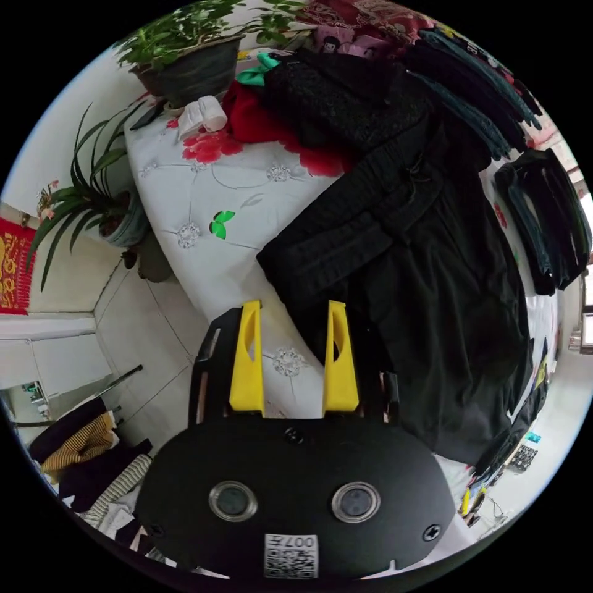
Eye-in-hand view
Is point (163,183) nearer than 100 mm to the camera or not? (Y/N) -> N
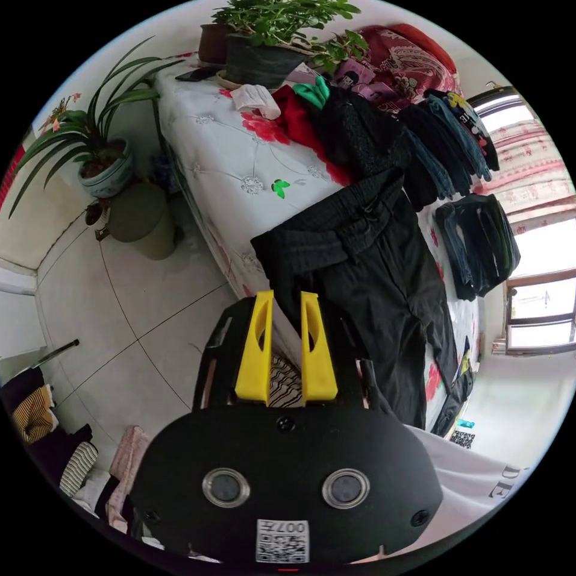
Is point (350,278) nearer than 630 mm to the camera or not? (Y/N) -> Y
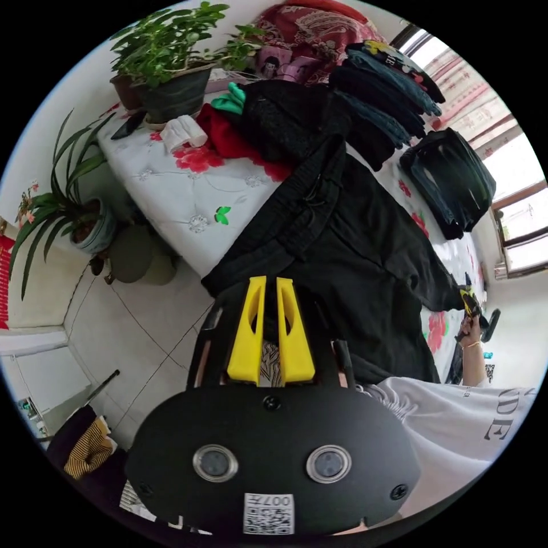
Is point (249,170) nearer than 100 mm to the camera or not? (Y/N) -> N
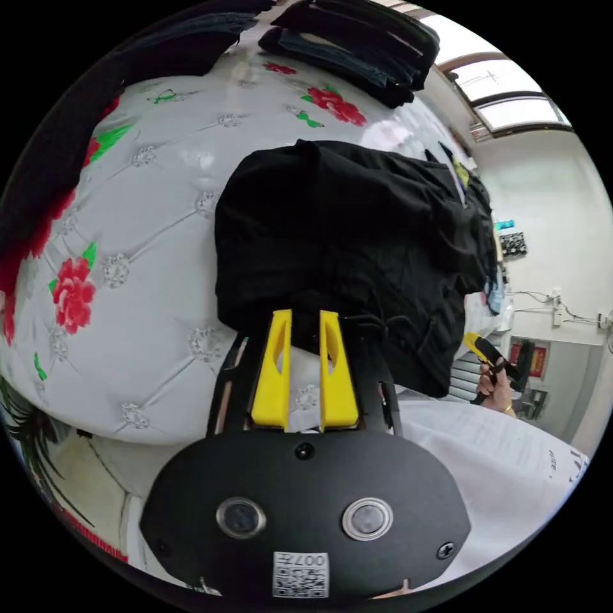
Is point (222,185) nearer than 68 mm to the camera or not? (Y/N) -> N
